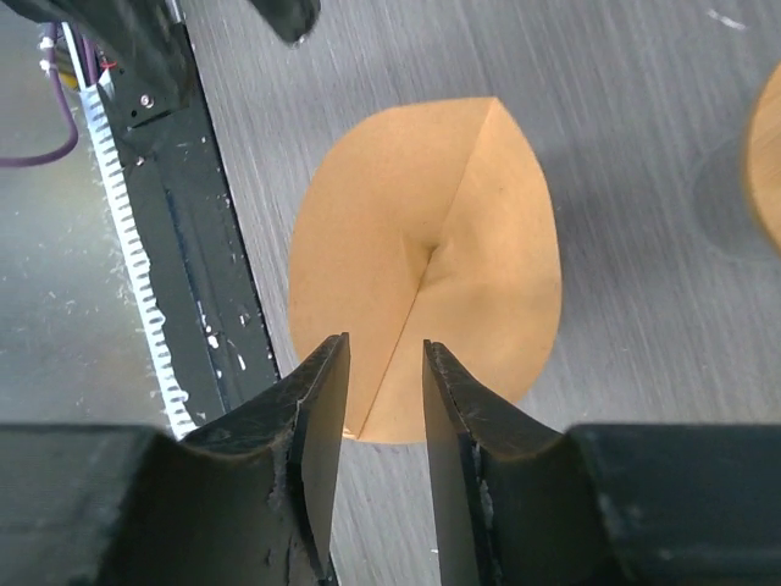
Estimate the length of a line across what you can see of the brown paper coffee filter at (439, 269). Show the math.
Real size ≈ 9.0 cm
Edges: (289, 288), (558, 255)
Size in the image = √((558 - 289)² + (288 - 255)²) = 271 px
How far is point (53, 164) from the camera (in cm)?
46.7
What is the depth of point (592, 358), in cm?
33.2
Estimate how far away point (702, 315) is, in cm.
30.9
